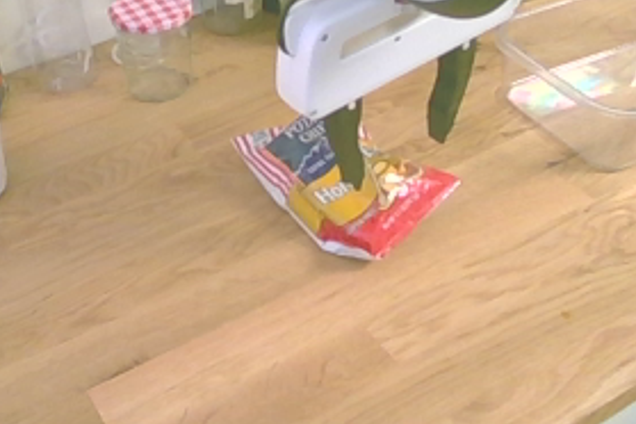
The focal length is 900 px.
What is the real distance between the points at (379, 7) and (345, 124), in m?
0.10
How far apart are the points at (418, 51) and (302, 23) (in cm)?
10.3
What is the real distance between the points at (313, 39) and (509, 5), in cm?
18.2
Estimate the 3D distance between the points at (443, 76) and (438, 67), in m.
0.008
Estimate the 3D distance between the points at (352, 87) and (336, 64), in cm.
2.8
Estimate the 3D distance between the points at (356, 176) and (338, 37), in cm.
14.4
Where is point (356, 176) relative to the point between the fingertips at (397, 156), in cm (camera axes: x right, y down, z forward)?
-3.7, 1.5, -3.2
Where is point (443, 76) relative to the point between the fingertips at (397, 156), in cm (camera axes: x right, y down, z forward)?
2.9, -6.1, -2.5
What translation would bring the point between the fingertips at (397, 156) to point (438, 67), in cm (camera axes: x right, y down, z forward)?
2.6, -6.8, -2.5
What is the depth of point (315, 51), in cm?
56.5
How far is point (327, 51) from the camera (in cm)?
57.0
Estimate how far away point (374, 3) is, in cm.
57.2
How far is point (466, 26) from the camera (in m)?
0.64
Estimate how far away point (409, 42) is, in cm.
61.2
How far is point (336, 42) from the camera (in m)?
0.57
